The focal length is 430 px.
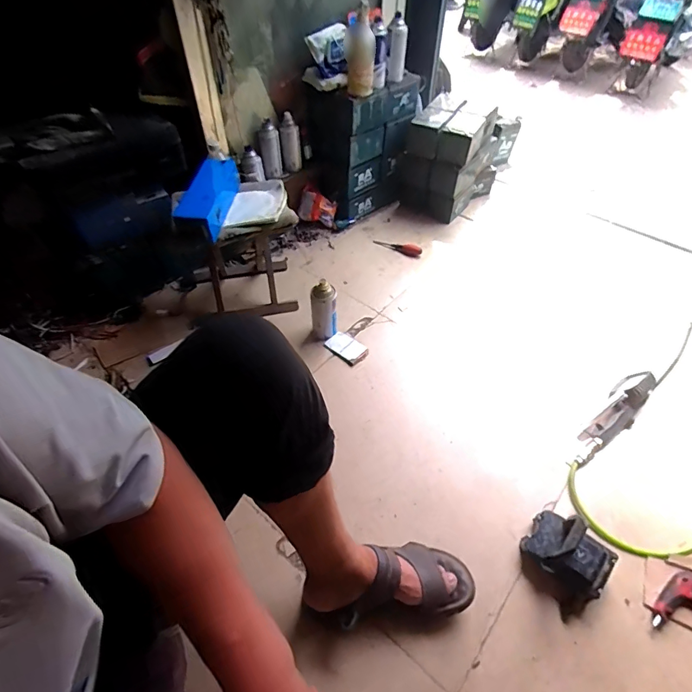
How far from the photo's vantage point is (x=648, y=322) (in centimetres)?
122.2

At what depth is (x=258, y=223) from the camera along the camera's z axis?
38.76 inches

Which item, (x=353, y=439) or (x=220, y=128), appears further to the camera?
(x=220, y=128)

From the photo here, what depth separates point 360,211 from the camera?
1507mm

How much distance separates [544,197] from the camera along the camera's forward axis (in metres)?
1.736

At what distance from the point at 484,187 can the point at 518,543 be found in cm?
131.4

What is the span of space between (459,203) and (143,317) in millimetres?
1129

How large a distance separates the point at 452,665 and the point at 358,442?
1.385ft

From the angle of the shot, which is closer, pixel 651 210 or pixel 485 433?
pixel 485 433

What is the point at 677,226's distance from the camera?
1.624m

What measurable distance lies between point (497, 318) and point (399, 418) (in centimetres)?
47.9

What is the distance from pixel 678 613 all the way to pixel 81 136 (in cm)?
150.8

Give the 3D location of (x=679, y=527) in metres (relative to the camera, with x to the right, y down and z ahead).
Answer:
(0.657, 0.359, 0.838)

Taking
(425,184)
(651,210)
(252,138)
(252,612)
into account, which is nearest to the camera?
(252,612)

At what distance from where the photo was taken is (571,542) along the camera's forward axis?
68.6cm

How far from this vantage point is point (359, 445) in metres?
0.938

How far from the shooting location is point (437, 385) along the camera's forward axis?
1.064 meters

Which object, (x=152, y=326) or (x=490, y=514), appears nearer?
(x=490, y=514)

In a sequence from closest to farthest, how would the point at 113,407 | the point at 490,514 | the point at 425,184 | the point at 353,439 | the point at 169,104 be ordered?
the point at 113,407 → the point at 490,514 → the point at 353,439 → the point at 169,104 → the point at 425,184

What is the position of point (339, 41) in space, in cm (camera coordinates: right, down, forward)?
(-2.0, -91.9, 129.5)

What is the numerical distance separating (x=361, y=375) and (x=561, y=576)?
57.8cm

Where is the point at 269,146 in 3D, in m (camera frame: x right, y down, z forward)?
(-0.231, -0.604, 1.297)

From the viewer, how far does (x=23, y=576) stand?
211 mm
